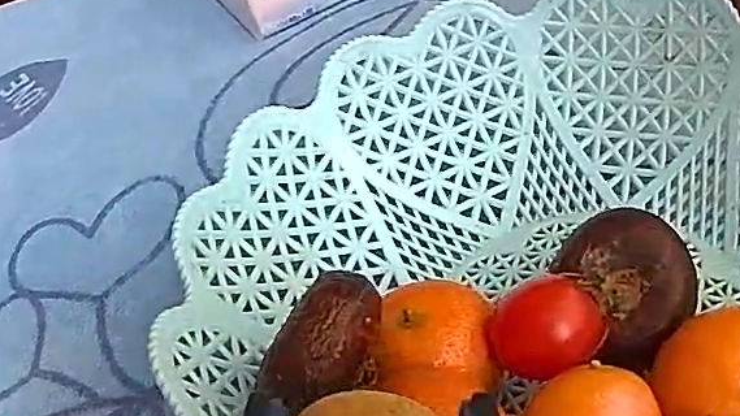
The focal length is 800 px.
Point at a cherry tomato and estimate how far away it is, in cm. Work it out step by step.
Location: (542, 326)
Edges: (491, 354), (597, 301)
Size in the image = √((597 - 491)² + (354 - 301)²) = 119 px
Actual size ≈ 2.8 cm
Depth = focal length · actual size / size in the image = 800 · 2.8 / 119 = 18.8 cm
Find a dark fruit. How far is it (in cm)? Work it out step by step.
Location: (319, 355)
Edges: (289, 317), (370, 374)
Size in the image = √((370 - 289)² + (374 - 317)²) = 99 px
Actual size ≈ 2.2 cm
Depth = focal length · actual size / size in the image = 800 · 2.2 / 99 = 17.8 cm
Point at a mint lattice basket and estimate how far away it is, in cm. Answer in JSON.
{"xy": [455, 144], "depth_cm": 26.6}
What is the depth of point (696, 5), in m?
0.237
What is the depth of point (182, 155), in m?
0.328
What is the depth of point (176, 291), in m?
0.271
